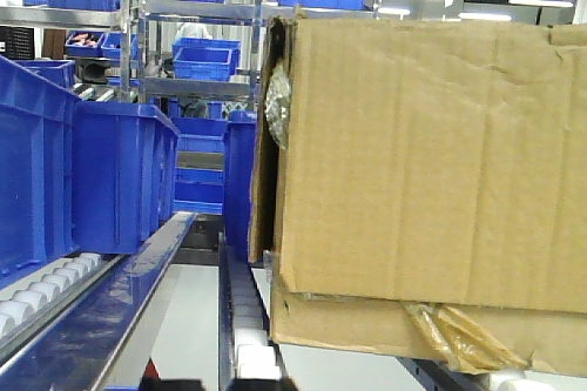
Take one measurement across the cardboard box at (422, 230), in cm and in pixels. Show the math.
Real size ≈ 19.2 cm
Opposite edges: (420, 358), (426, 23)
Size in pixels = sqrt((426 - 420)^2 + (358 - 23)^2) = 335 px
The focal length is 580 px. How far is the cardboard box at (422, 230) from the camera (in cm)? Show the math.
Distance from the camera = focal length * real size / size in pixels = 580 * 19.2 / 335 = 33.2 cm
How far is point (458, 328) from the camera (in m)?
0.34
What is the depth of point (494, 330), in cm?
34.2
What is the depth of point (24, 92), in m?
0.46
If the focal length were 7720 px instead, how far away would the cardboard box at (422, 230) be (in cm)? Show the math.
Distance from the camera = focal length * real size / size in pixels = 7720 * 19.2 / 335 = 442.5 cm
